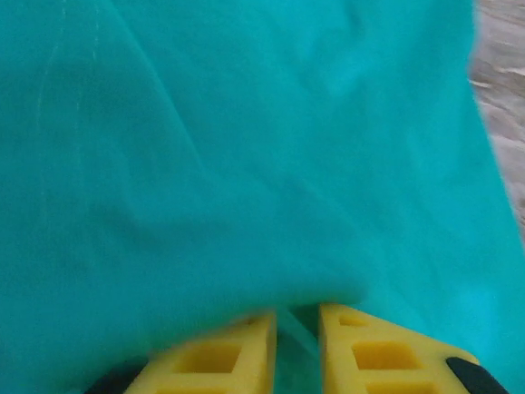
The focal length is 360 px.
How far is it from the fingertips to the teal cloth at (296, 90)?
approx 7.8 cm
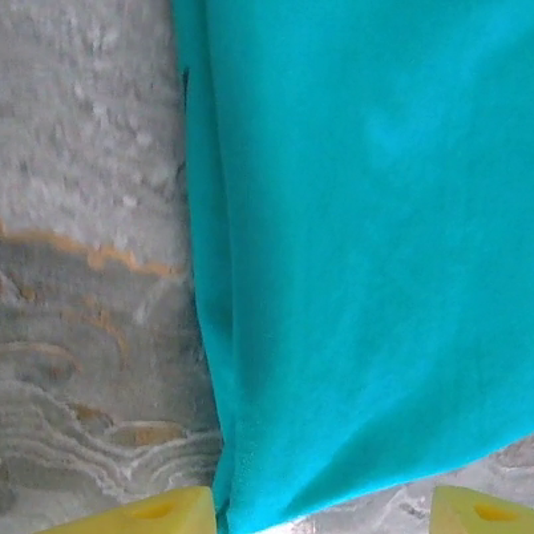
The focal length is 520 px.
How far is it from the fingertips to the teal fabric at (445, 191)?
approx 9.2 cm
